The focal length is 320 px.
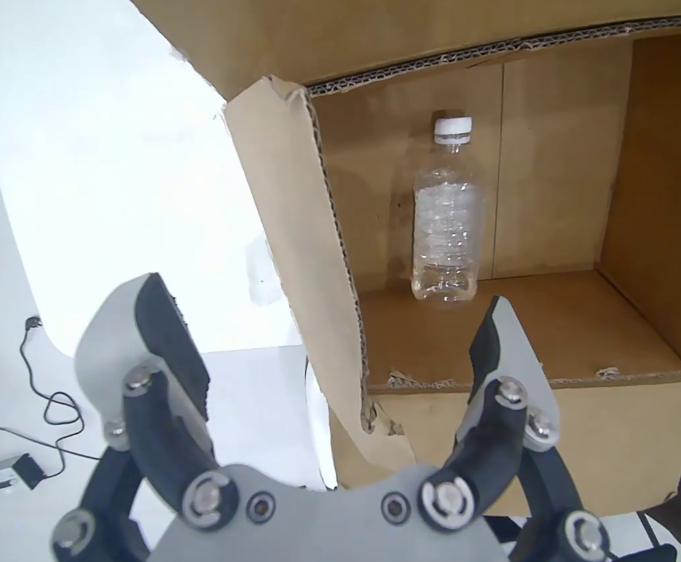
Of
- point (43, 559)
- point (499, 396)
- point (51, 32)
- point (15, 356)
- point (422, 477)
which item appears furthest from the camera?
point (43, 559)

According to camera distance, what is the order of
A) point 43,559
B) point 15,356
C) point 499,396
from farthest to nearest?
point 43,559 → point 15,356 → point 499,396

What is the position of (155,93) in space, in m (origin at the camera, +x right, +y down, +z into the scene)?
(-0.204, -0.207, 0.336)

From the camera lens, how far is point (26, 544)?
1.219 metres

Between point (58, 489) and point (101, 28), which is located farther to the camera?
point (58, 489)

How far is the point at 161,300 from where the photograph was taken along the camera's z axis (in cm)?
10.1

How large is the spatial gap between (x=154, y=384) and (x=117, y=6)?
44.0 centimetres

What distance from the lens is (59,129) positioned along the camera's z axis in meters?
0.335

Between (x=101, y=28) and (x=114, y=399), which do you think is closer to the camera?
(x=114, y=399)

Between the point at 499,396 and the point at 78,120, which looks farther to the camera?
the point at 78,120

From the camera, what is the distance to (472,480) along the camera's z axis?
0.065m

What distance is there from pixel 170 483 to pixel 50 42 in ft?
1.593

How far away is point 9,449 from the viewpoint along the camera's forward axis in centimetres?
110.9

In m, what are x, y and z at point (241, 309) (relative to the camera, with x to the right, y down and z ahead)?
(-0.129, 0.037, 0.411)

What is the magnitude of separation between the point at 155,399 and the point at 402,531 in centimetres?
5.9

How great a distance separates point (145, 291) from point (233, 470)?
63 millimetres

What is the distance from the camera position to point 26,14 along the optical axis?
0.299 m

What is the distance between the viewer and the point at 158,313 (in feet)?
0.314

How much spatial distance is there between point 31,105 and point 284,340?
406 mm

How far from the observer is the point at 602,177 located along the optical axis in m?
0.312

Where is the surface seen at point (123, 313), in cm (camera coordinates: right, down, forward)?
(-6.1, 0.9, 8.5)

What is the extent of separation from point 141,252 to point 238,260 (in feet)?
0.398

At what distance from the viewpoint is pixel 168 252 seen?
38.4 centimetres
